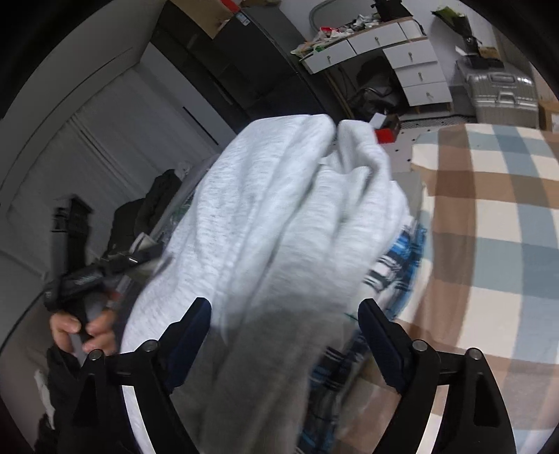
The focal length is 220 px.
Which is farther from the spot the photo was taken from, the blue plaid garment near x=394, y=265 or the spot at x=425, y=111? The spot at x=425, y=111 lies farther out.
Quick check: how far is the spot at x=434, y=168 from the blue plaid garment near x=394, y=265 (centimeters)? 21.5 cm or so.
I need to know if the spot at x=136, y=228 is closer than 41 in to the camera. No.
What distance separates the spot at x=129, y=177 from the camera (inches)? 90.2 in or so.
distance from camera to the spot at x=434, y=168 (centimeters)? 25.3 cm from the camera.
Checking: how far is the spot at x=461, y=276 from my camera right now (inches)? Its depth is about 6.3 in.
